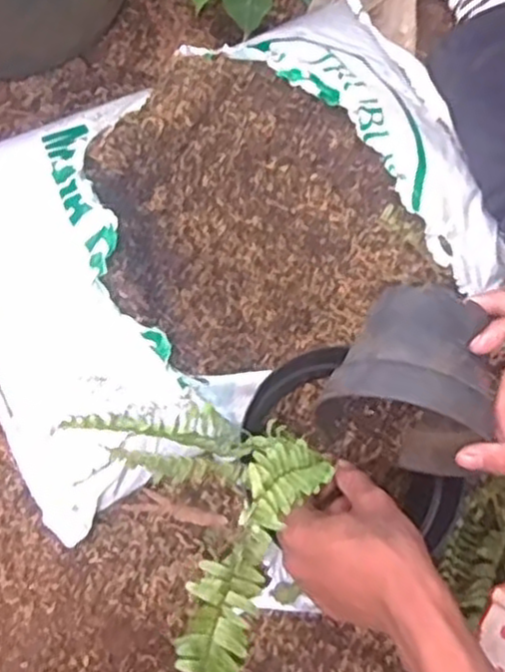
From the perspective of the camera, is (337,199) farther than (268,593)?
Yes

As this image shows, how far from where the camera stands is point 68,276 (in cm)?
59.8

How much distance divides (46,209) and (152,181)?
104mm

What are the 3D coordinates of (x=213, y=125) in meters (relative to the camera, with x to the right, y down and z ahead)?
(-0.038, -0.199, 0.678)

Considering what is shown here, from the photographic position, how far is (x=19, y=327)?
0.62 metres

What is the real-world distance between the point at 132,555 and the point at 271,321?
24.6cm

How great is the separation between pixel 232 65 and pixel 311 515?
1.364ft

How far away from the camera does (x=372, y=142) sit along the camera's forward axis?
669 mm

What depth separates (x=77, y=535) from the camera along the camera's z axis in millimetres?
614

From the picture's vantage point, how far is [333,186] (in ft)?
2.31

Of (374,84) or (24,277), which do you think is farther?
(374,84)

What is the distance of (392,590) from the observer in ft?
1.41

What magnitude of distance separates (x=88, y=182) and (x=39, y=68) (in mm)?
254

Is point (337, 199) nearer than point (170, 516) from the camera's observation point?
No

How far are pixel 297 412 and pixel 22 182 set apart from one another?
316 mm

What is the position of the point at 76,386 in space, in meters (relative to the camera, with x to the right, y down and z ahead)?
(-0.147, 0.041, 0.601)

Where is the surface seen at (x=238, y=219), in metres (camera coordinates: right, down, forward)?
(-0.015, -0.114, 0.708)

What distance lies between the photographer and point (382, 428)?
56.3cm

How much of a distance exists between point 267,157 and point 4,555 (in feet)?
1.40

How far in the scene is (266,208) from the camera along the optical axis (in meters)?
0.71

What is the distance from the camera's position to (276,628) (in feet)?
2.07
